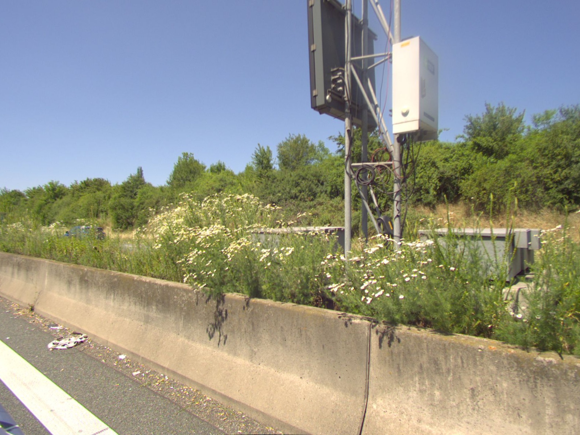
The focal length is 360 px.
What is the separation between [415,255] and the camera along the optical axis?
2759 millimetres

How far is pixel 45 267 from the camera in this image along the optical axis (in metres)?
5.98

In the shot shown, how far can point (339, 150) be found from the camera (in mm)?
32963

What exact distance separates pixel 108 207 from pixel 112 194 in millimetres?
10219

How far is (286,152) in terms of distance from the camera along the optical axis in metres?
39.6

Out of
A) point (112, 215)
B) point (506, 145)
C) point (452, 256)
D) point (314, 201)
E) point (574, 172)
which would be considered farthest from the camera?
point (112, 215)

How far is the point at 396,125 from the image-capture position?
10.9 feet

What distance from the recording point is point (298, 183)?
33497mm

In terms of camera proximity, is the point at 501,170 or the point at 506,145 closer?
the point at 501,170

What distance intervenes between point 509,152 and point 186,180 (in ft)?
121

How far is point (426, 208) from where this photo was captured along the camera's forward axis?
1009 inches

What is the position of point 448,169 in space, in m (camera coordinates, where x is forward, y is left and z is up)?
(25.95, -11.06, 3.28)

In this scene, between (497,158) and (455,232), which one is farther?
(497,158)

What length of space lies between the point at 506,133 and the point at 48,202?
8189 centimetres

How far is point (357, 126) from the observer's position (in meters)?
3.50

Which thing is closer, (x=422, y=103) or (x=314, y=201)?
(x=422, y=103)

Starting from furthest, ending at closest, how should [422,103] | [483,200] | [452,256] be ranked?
1. [422,103]
2. [452,256]
3. [483,200]

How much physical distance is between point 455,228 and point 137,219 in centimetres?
5128

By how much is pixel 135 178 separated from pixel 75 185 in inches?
938

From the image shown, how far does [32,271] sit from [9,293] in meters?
0.90

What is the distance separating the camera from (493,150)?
25272 mm

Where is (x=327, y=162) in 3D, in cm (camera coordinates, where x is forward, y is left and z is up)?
(3254, -334, 480)

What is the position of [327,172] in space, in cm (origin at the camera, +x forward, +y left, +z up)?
(3211, -330, 386)
